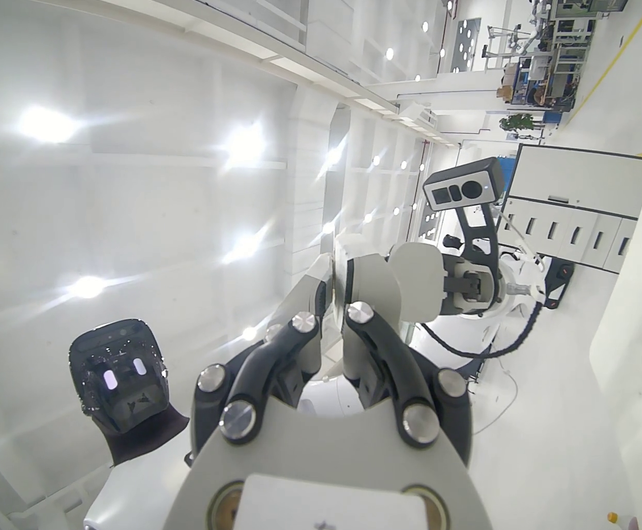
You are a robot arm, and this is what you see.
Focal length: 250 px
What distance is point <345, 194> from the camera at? 15.5 feet
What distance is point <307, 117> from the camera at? 11.3 feet
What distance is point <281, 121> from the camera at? 11.1 feet
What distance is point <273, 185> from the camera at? 11.9 feet
